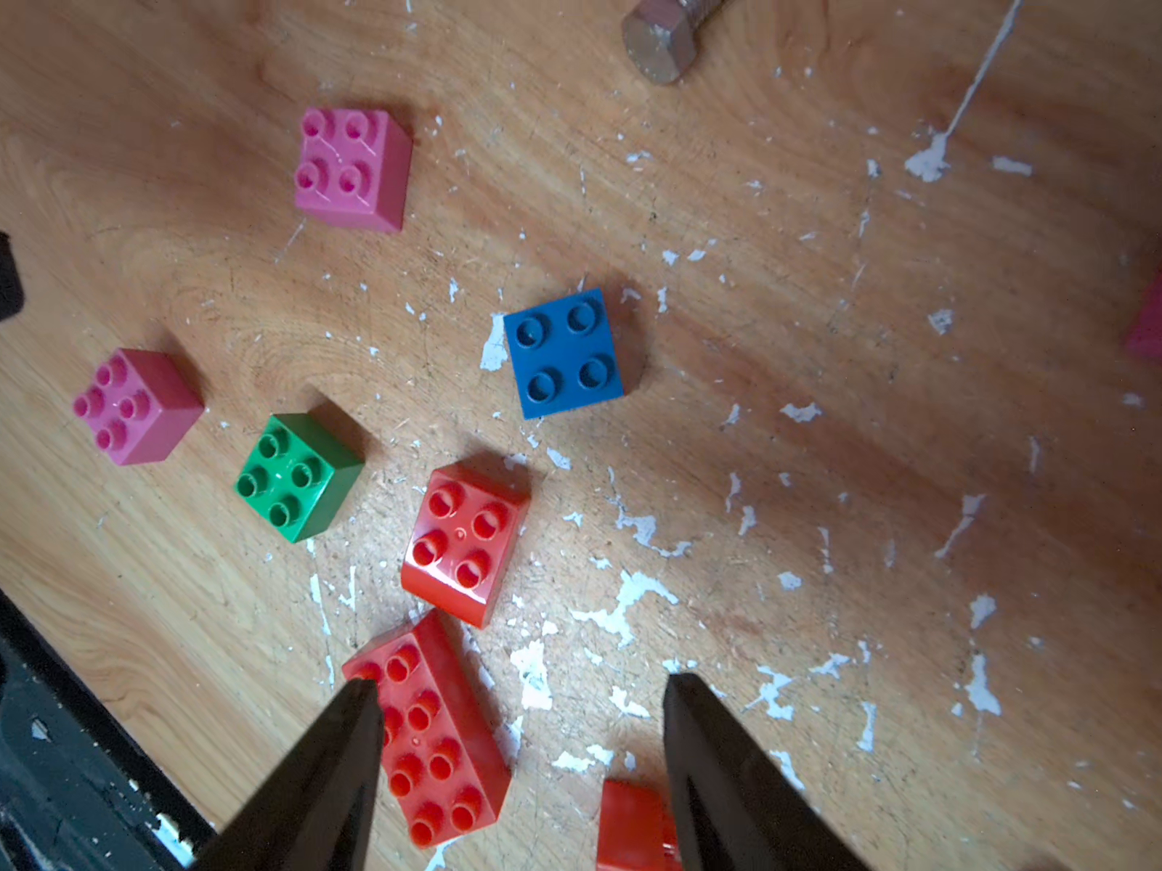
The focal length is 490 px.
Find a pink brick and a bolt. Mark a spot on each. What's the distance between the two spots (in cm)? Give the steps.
Pink brick: at (355, 161), depth ≈ 16.6 cm
Bolt: at (650, 38), depth ≈ 14.5 cm
Offset across the image ≈ 9.8 cm
Depth offset = 16.6 - 14.5 = 2.1 cm
Straight-line distance = √(offset across the image² + depth offset²) = √(9.8² + 2.1²) = 10.0 cm
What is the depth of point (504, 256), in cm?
17.4
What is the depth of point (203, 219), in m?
0.203
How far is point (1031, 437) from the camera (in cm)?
13.9
